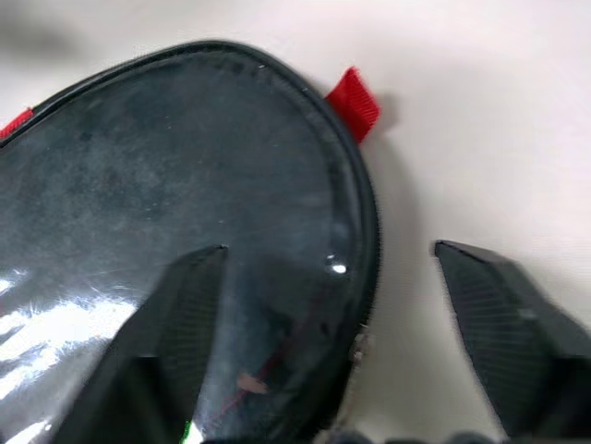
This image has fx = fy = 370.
Would you say the surface at 158,401 lies more than 14 cm from where the camera is?
(1) Yes
(2) No
(2)
Camera-to-surface at 424,99 range?
(1) 14.5 cm
(2) 7.0 cm
(1)
How far does the surface at 307,189 lie from the point of view of this shot?
(1) 24.5 cm
(2) 12.3 cm
(2)
